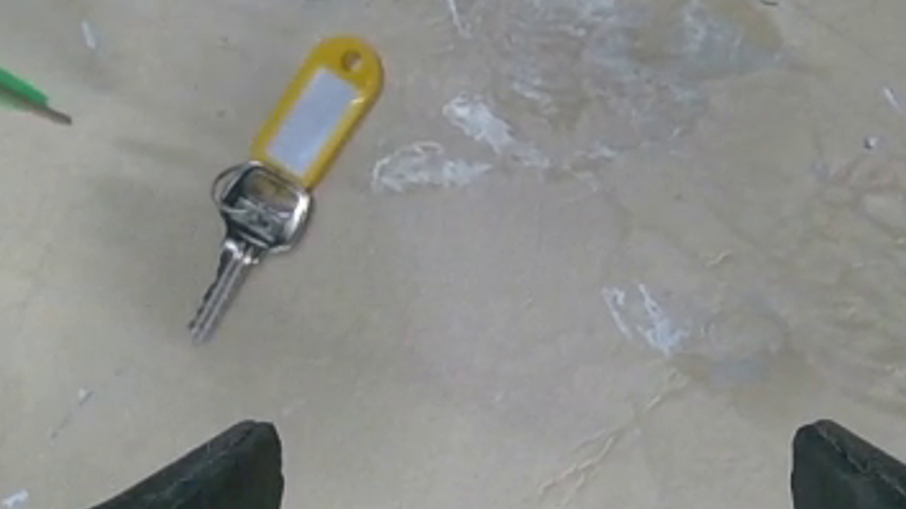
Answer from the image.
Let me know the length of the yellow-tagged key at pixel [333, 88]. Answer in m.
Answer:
0.043
